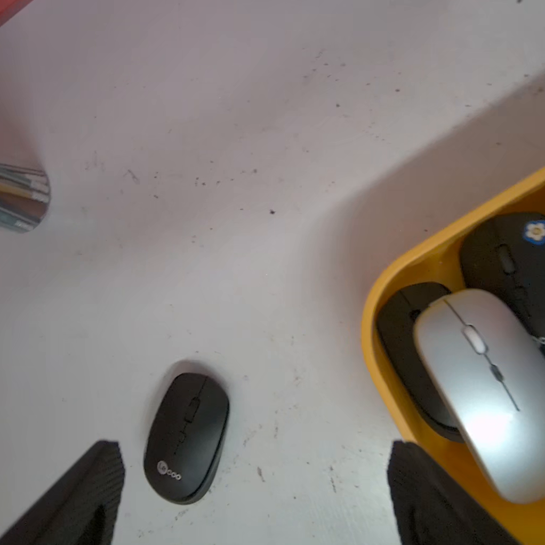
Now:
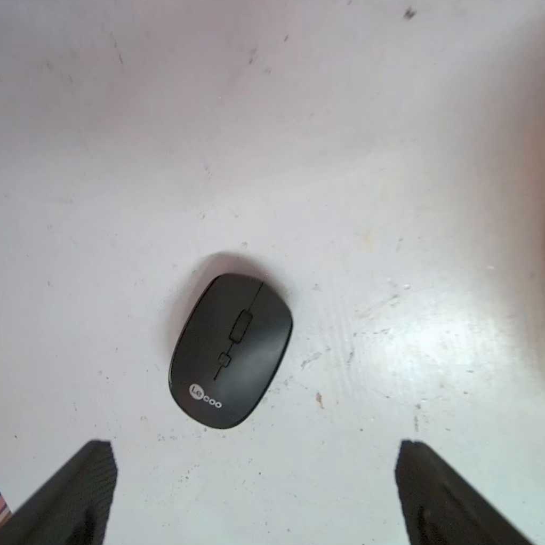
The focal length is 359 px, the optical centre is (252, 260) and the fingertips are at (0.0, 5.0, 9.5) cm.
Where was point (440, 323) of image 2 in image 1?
[330, 394]
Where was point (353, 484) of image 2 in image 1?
out of view
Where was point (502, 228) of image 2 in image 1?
[349, 322]
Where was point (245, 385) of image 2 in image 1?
[196, 457]
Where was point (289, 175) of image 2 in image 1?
[220, 303]
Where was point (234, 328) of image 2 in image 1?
[187, 411]
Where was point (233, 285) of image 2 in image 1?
[187, 380]
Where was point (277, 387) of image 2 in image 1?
[228, 466]
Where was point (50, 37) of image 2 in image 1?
[81, 237]
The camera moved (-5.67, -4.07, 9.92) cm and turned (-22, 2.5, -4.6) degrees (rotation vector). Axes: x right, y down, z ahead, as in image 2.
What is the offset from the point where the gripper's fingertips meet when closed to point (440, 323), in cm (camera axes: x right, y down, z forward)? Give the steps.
Same point in image 1: (330, 394)
Lens distortion: small
Without the rotation = (330, 394) rotated by (22, -2.5, 4.6) degrees = (304, 255)
Disparity in x = 304 - 440 = -136 px
Pixels from centre = 304 - 252 = 52 px
Depth = (focal length · move right - pixels from centre · move ahead) / disparity = (359 · (-5.67) - 52 · 9.92) / (-136) = (-2035.53 - 515.84) / (-136) = -2551.37 / (-136) = 18.8 cm
Right of the camera ≈ 9.9 cm
Down from the camera ≈ 3.1 cm
From the fingertips = (right, down, depth) - fingertips = (9.9, 3.1, 18.8) - (0.0, 5.0, 9.5) = (9.9, -1.9, 9.3) cm
Between the fingers? no
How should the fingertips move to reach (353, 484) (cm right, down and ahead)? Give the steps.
Same point in image 1: out of view, so can't triangulate
Depth by eye ≈ 23.5 cm
Right of the camera ≈ 6.6 cm
Down from the camera ≈ 13.8 cm
From the fingertips = (right, down, depth) - fingertips = (6.6, 13.8, 23.5) - (0.0, 5.0, 9.5) = (6.6, 8.8, 14.0) cm
Between the fingers? no
